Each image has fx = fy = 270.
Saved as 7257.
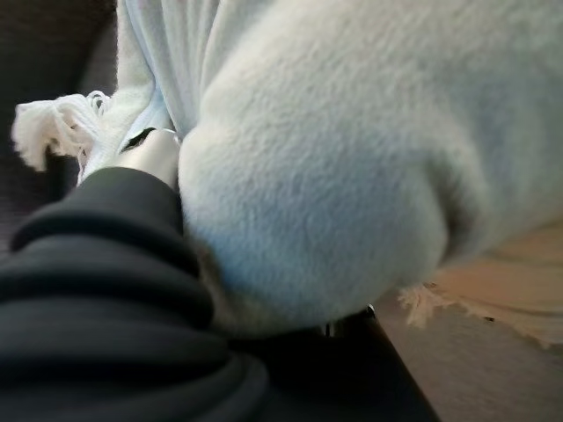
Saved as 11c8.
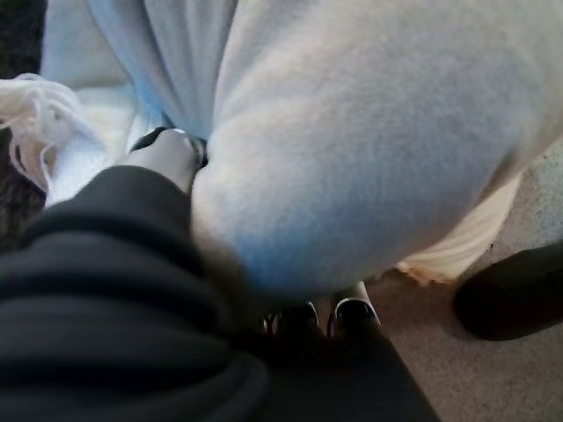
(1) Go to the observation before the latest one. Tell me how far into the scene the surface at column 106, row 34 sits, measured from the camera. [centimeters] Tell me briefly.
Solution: 53.3 centimeters.
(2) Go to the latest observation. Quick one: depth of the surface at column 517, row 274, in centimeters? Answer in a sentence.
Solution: I'd say 25.6 centimeters.
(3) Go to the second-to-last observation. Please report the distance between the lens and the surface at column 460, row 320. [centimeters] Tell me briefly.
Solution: Roughly 44.9 centimeters.
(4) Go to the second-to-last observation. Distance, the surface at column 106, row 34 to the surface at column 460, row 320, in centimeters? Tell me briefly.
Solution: About 79.5 centimeters apart.
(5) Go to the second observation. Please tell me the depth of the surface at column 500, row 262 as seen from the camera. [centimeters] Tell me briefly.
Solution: Looks like 27.4 centimeters.
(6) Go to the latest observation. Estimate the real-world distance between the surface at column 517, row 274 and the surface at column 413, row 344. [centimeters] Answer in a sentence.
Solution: I get 11.9 centimeters.
